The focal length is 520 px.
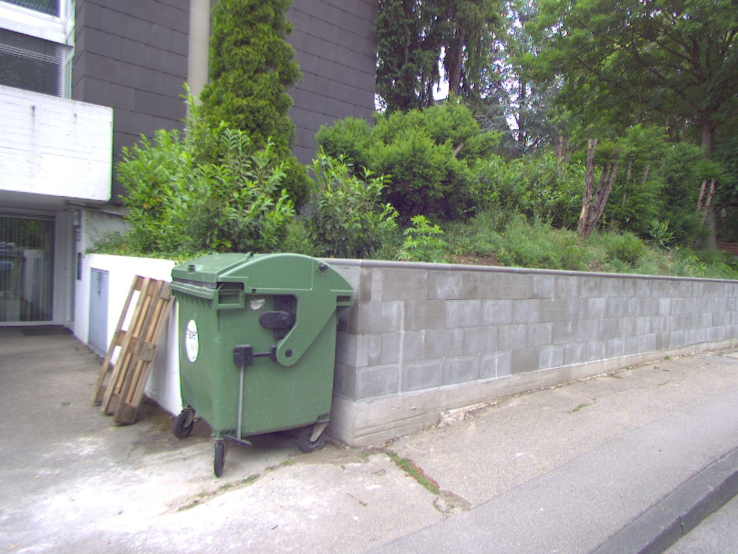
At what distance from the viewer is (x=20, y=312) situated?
32.4ft

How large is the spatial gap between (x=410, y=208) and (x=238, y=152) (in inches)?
123

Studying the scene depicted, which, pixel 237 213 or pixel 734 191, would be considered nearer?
pixel 237 213

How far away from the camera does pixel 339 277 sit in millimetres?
3817

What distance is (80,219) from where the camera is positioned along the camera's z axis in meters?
8.53

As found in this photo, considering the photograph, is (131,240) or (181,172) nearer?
(181,172)

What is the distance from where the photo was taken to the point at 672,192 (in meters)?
13.6

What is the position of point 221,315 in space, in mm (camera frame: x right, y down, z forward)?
(-950, 239, 3429)

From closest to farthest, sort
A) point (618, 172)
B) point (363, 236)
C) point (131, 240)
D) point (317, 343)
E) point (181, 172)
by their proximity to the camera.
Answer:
point (317, 343), point (181, 172), point (363, 236), point (131, 240), point (618, 172)

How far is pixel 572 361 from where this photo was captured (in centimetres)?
600

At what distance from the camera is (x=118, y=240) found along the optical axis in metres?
7.75

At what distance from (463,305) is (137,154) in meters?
5.76

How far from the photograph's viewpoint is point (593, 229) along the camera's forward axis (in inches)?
445

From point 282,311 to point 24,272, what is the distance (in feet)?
28.4

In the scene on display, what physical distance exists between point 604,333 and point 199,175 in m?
5.01

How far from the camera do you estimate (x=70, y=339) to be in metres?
8.38

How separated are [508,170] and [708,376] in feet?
18.9

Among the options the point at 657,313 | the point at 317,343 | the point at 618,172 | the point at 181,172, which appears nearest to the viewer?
the point at 317,343

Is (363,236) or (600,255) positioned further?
(600,255)

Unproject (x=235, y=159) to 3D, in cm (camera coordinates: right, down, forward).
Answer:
(-134, -115, 539)

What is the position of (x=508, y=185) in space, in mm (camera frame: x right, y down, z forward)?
(2954, -1866, 10930)

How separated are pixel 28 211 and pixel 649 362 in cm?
1064

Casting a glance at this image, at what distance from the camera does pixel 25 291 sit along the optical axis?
32.8 feet
